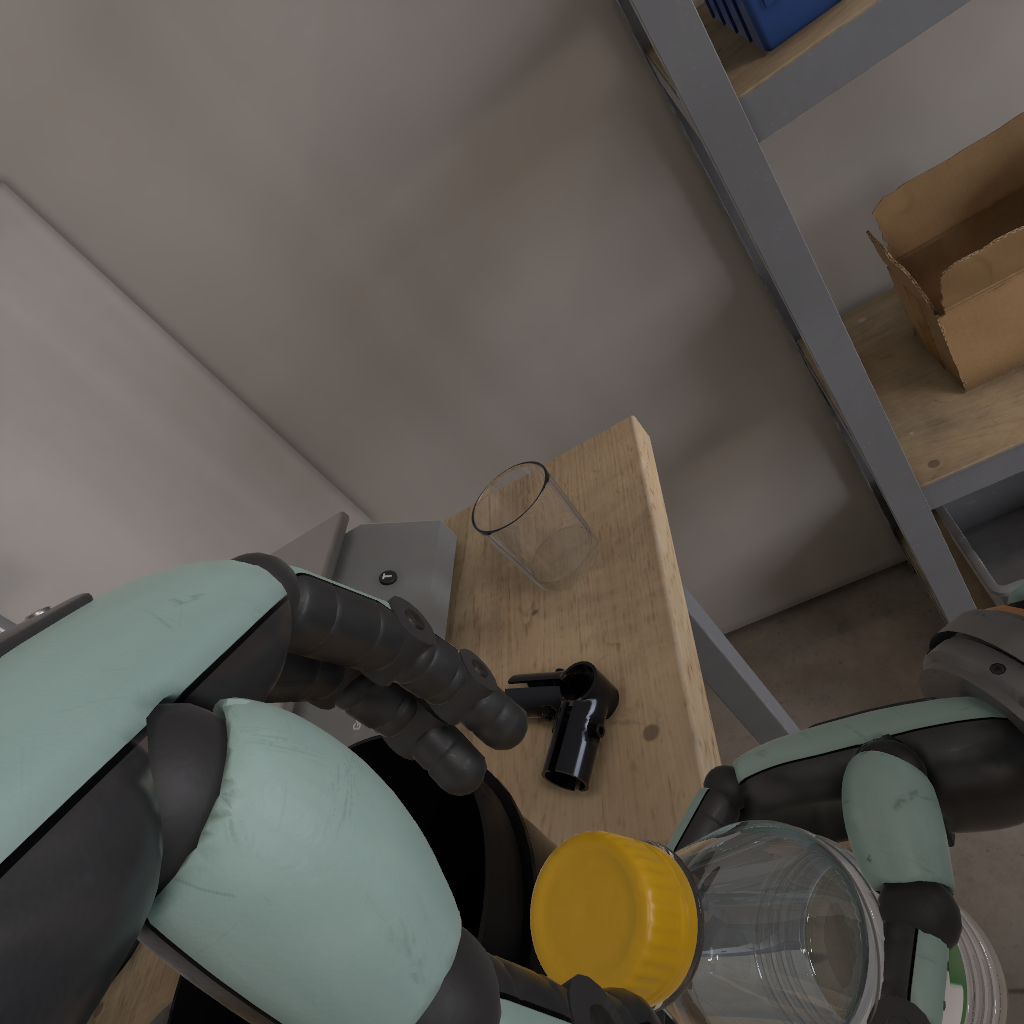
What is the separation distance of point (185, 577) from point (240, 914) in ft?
0.145

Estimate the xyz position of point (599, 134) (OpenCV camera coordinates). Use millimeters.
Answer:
(120, -518, 1013)

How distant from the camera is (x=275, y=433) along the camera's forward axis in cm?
133.6

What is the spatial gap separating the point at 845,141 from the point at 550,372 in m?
0.533

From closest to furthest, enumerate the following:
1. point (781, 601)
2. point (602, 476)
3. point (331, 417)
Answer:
point (602, 476)
point (331, 417)
point (781, 601)

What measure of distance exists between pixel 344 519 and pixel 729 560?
965mm

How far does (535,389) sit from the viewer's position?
1.271m

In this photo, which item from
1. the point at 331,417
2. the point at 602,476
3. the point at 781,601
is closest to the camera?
the point at 602,476

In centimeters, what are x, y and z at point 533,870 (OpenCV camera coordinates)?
(0.9, 15.4, 31.8)

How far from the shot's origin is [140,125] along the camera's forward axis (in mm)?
1017

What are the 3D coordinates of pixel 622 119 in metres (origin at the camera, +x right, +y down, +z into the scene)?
(0.150, -0.532, 1.000)

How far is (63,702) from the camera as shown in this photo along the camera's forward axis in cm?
6.5

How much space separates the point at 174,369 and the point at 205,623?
1.240 meters

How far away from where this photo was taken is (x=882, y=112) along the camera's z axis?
3.243ft

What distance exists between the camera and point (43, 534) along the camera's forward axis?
0.876 m

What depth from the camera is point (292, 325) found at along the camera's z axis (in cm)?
120.4

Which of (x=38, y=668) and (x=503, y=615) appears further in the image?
(x=503, y=615)

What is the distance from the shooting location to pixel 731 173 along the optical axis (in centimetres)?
64.6

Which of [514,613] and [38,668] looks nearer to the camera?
[38,668]

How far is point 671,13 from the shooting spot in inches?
22.55

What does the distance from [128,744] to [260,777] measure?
1.2cm

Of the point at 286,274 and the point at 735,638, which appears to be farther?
the point at 735,638

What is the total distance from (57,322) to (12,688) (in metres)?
1.175
